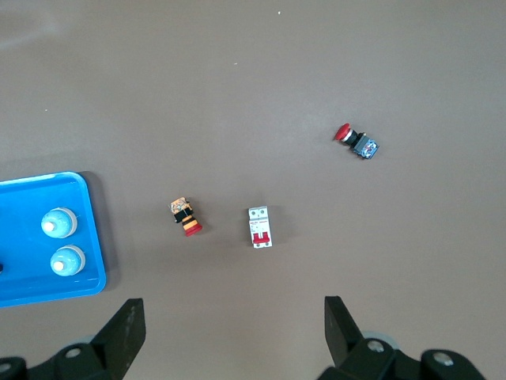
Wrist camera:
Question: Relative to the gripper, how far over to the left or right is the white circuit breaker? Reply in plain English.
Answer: For the fingers to line up with the white circuit breaker, the hand should shift 2.3 centimetres to the right.

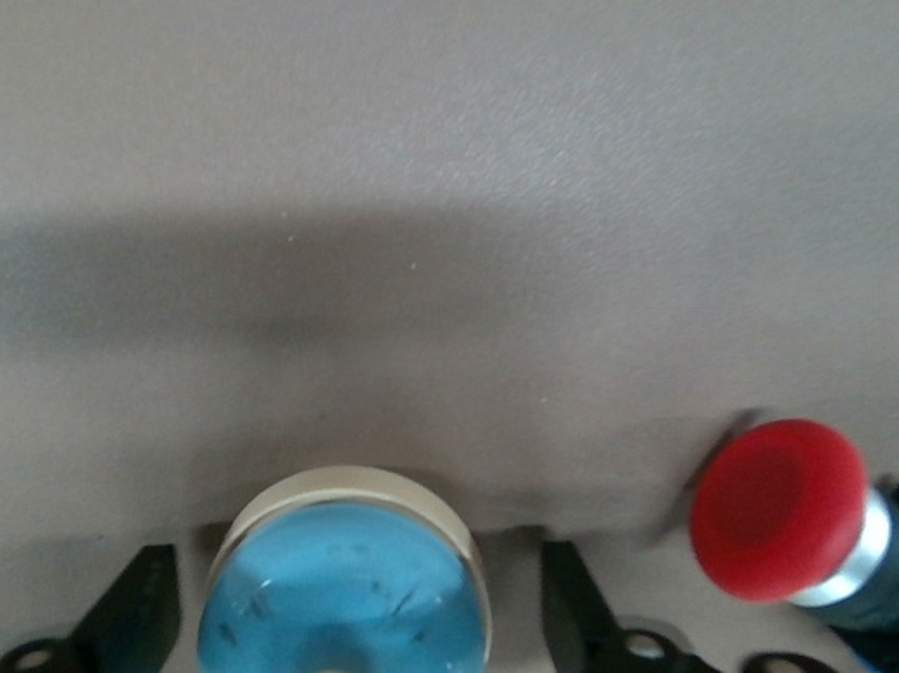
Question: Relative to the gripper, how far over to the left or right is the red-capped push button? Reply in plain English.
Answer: For the fingers to line up with the red-capped push button, the hand should shift 8.2 centimetres to the right.

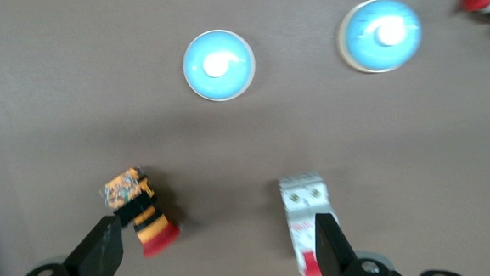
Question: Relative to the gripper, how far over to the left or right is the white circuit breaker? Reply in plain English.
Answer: For the fingers to line up with the white circuit breaker, the hand should shift 6.6 centimetres to the right.

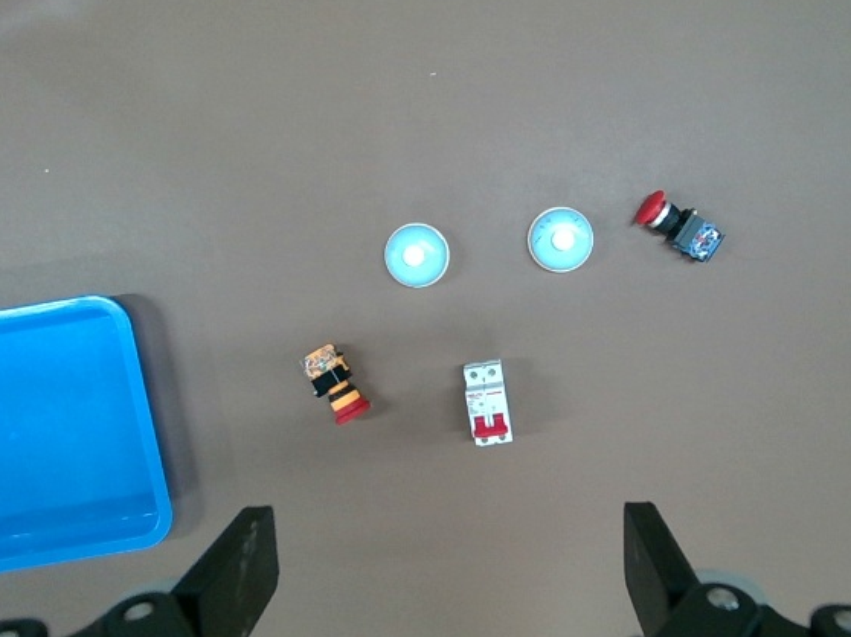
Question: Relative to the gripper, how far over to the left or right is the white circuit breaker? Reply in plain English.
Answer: For the fingers to line up with the white circuit breaker, the hand should shift 1.6 centimetres to the right.

